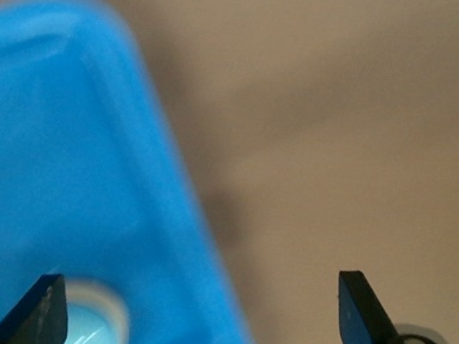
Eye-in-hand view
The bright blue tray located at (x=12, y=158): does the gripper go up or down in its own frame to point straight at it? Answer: up
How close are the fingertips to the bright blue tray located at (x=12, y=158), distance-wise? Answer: roughly 13.5 cm
